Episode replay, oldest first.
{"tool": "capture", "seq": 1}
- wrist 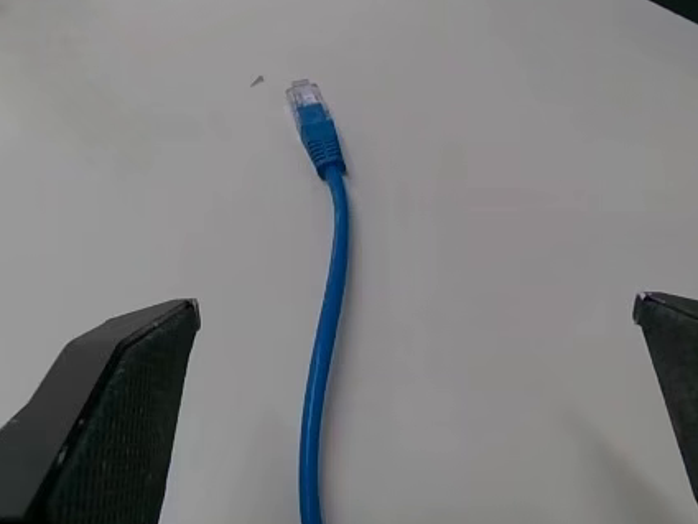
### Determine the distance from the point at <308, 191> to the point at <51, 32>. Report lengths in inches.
5.3

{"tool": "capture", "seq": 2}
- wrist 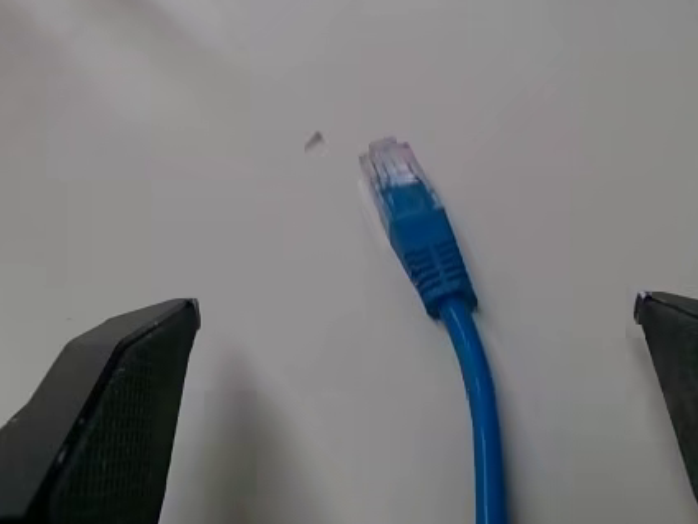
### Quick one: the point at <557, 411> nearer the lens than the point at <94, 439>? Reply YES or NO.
NO.

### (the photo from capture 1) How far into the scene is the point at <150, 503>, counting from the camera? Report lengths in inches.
3.2

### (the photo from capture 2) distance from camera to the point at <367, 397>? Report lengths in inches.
4.5

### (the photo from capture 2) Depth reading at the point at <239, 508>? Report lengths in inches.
4.1

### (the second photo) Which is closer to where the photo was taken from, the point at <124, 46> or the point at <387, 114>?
point at <387, 114>

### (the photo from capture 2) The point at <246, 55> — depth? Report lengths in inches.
7.1

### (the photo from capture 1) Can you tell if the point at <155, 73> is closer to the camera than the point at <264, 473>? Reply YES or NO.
NO.

